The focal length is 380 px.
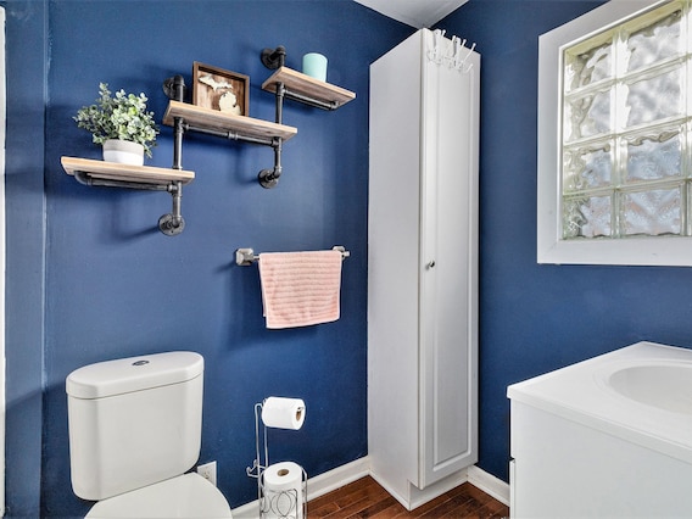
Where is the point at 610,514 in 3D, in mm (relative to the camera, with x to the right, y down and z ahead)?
(503, 484, 714)

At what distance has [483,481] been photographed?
1753 millimetres

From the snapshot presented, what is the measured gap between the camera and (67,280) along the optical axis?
50.4 inches

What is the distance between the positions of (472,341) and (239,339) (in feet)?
3.40

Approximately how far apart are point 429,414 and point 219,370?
88 centimetres

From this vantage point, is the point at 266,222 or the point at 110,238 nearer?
the point at 110,238

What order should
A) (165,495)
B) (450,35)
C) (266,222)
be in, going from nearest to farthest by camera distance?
(165,495)
(266,222)
(450,35)

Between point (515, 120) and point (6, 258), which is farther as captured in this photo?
point (515, 120)

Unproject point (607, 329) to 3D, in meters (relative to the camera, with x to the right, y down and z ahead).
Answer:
(0.94, 0.25, 1.35)

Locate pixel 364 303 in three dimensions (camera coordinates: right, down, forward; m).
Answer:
(0.10, 0.22, 1.92)

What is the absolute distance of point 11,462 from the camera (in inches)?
47.1

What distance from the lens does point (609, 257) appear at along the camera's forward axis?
133 cm

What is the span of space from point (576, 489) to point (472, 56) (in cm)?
169

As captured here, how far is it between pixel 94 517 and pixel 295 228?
1146mm

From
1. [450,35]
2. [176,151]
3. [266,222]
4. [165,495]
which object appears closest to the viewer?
[165,495]

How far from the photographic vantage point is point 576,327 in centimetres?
145

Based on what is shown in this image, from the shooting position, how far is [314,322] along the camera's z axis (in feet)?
5.43

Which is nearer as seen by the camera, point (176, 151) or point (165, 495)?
point (165, 495)

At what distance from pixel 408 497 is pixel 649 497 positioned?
3.92 ft

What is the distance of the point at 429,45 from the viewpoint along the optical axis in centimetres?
160

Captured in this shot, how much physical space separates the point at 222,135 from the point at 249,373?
952 mm

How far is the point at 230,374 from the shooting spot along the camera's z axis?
1560mm

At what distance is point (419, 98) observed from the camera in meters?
1.60
